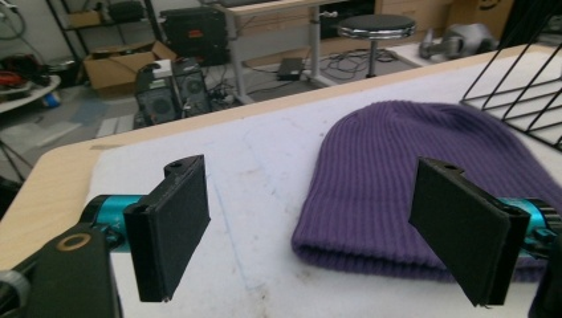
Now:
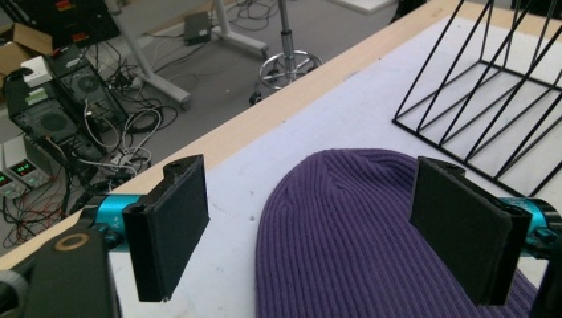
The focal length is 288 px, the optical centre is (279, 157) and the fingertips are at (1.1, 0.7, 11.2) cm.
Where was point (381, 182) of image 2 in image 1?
[441, 125]
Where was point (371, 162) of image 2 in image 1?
[435, 110]
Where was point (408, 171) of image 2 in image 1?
[468, 118]
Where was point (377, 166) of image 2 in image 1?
[440, 113]
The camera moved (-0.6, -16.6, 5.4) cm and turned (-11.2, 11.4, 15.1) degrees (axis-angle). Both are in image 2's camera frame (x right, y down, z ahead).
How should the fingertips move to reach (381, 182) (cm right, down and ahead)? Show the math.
In image 1: (441, 125)
Lens distortion: small
Corrected for the turn = (441, 125) rotated by (11.2, -11.4, -15.1) degrees = (359, 38)
Shift in y = 38 - 182 = -144 px
Pixels from centre = 38 - 157 = -119 px
Depth = (focal length · move down - pixels from centre · move ahead) / shift = (288 · (-16.6) - (-119) · 5.4) / (-144) = (-4780.8 - (-642.6)) / (-144) = -4138.2 / (-144) = 28.7 cm
Right of the camera = (x - centre x) · depth / focal length = (381 - 279) · 28.7 / 288 = 10.2 cm
Down from the camera = (y - centre y) · depth / focal length = (182 - 157) · 28.7 / 288 = 2.5 cm
Offset = (right, down, depth) - fingertips = (10.2, 2.5, 28.7) - (1.1, 0.7, 11.2) = (9.1, 1.8, 17.5) cm
Between the fingers? no
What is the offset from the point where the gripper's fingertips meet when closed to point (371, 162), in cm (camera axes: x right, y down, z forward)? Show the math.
In image 1: (435, 110)
Lens distortion: small
Corrected for the turn = (435, 110) rotated by (11.2, -11.4, -15.1) degrees = (351, 24)
Shift in y = 24 - 162 = -138 px
Pixels from centre = 24 - 157 = -133 px
Depth = (focal length · move down - pixels from centre · move ahead) / shift = (288 · (-16.6) - (-133) · 5.4) / (-138) = (-4780.8 - (-718.2)) / (-138) = -4062.6 / (-138) = 29.4 cm
Right of the camera = (x - centre x) · depth / focal length = (371 - 279) · 29.4 / 288 = 9.4 cm
Down from the camera = (y - centre y) · depth / focal length = (162 - 157) · 29.4 / 288 = 0.5 cm
Offset = (right, down, depth) - fingertips = (9.4, 0.5, 29.4) - (1.1, 0.7, 11.2) = (8.3, -0.2, 18.2) cm
Between the fingers? no
